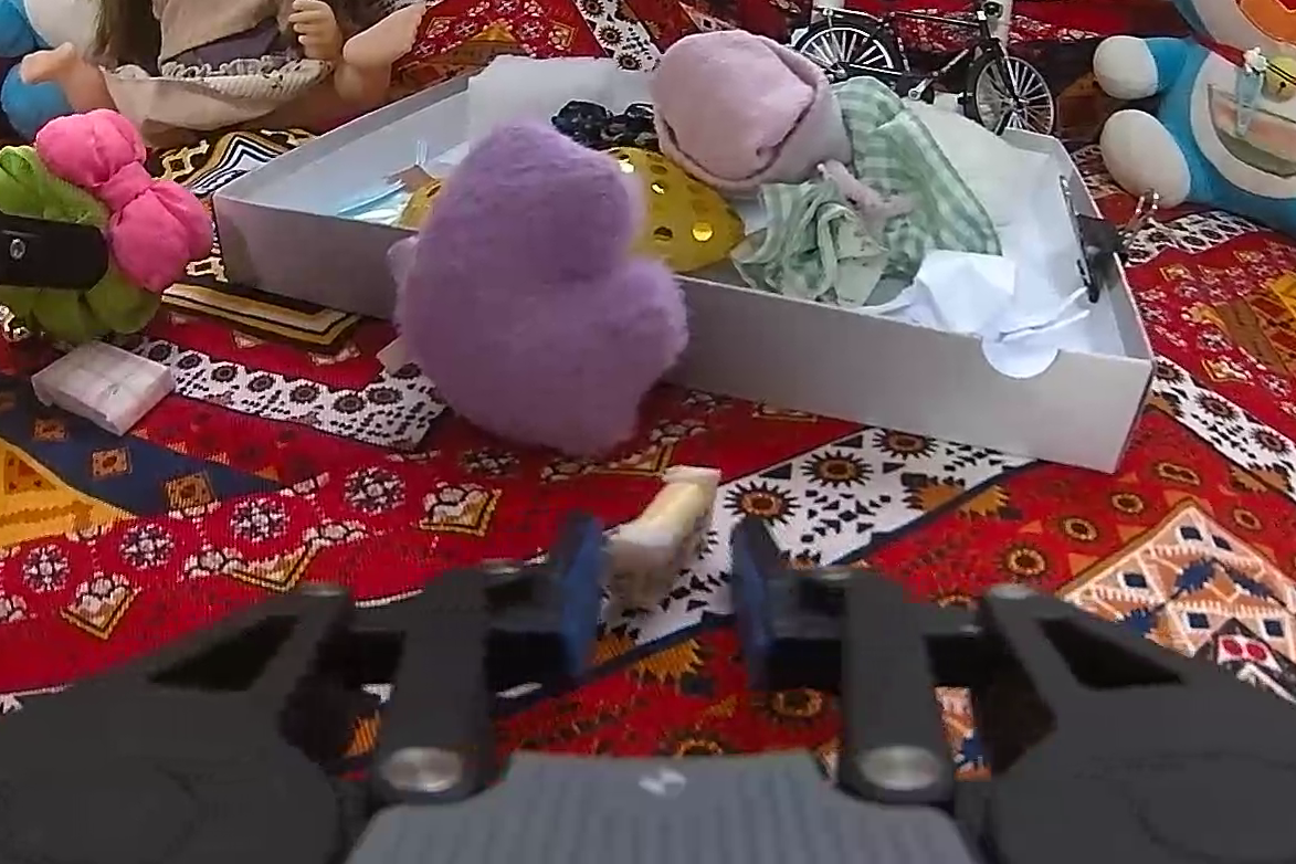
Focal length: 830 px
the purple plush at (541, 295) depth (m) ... 0.188
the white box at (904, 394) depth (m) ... 0.205
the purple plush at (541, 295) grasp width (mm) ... 70
